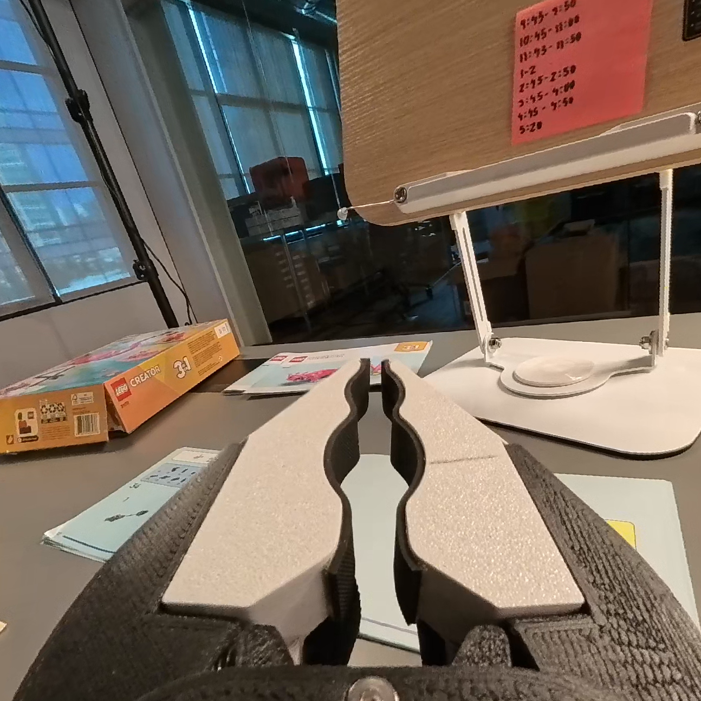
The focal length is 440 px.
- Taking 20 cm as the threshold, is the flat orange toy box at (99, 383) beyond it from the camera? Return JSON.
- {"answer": true}
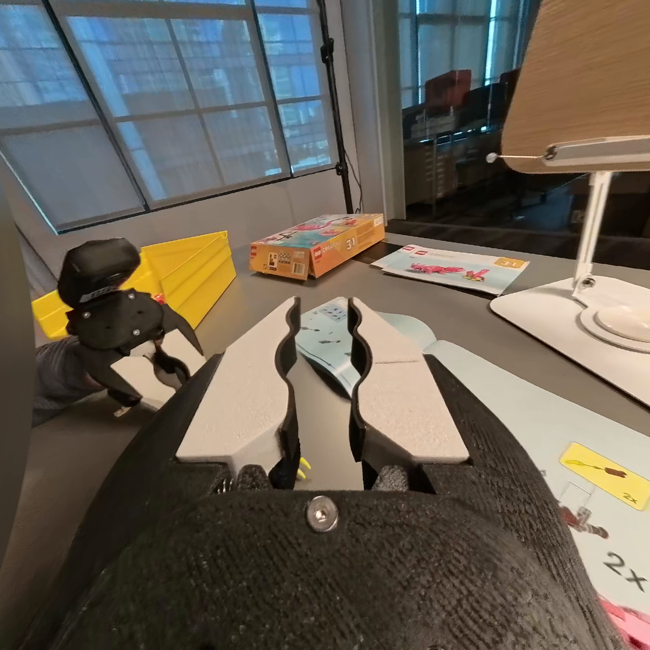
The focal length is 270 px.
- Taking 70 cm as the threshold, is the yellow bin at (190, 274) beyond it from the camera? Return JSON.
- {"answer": false}
